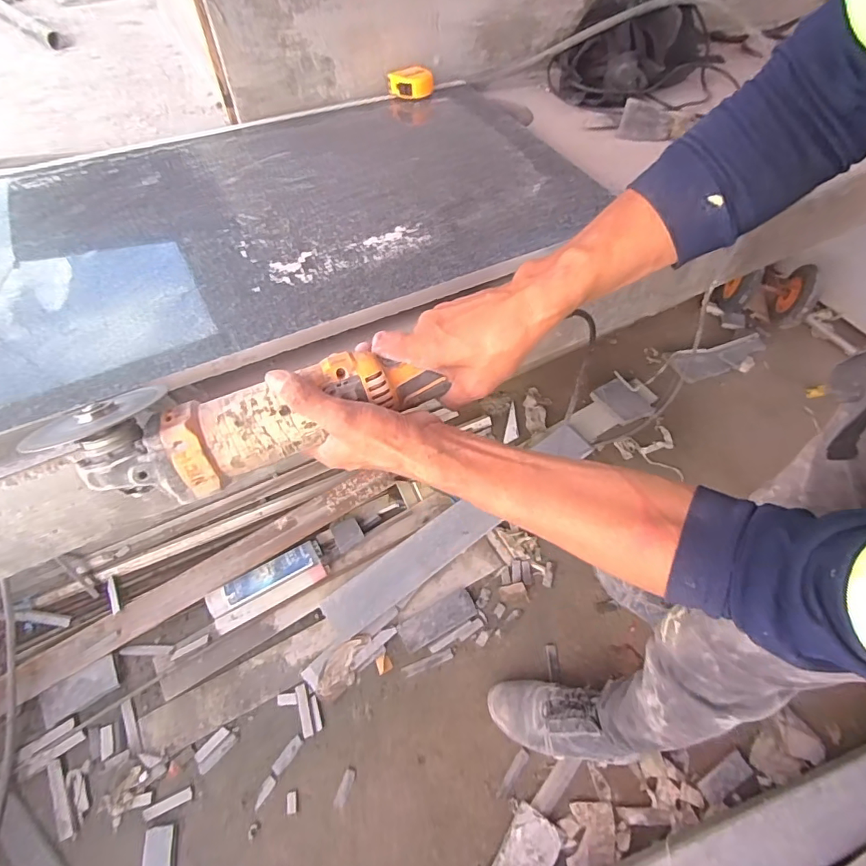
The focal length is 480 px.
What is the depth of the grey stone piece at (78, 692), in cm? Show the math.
Edges: (41, 713), (116, 670)
Real size ≈ 17.1 cm
Apparent size = √((116 − 41)² + (713 − 670)²) = 86 px
Distance = focal length × real size ÷ apparent size = 480 × 17.1 ÷ 86 = 95.4 cm
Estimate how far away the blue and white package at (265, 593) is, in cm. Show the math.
Edges: (209, 614), (321, 554)
Real size ≈ 27.8 cm
Apparent size = √((321 − 209)² + (614 − 554)²) = 127 px
Distance = focal length × real size ÷ apparent size = 480 × 27.8 ÷ 127 = 105.1 cm
